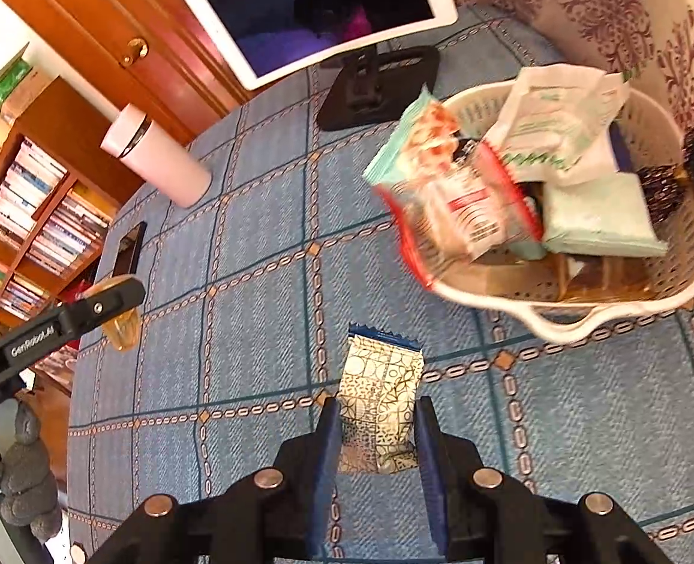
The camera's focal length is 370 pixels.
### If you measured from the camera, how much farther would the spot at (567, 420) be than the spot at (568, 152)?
0.9 inches

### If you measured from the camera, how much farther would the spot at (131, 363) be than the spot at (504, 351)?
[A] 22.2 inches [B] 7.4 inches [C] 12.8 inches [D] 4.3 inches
B

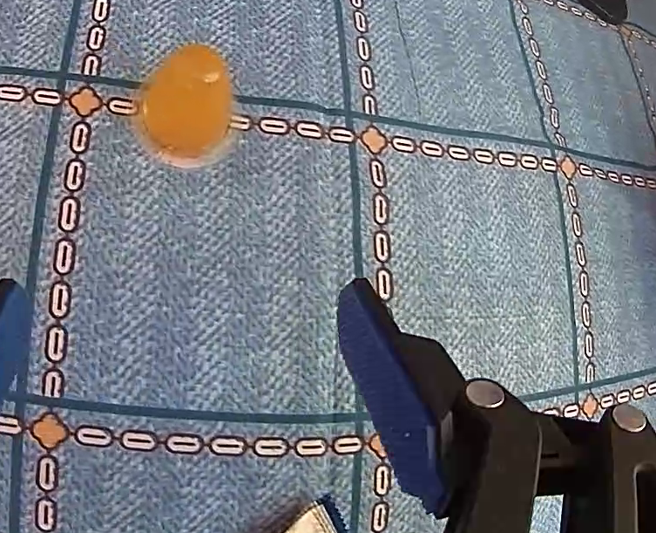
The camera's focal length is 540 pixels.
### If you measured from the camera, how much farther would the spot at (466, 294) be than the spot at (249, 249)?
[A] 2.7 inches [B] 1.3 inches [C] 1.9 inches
B

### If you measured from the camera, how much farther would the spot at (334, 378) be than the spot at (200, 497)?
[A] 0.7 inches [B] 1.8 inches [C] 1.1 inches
C

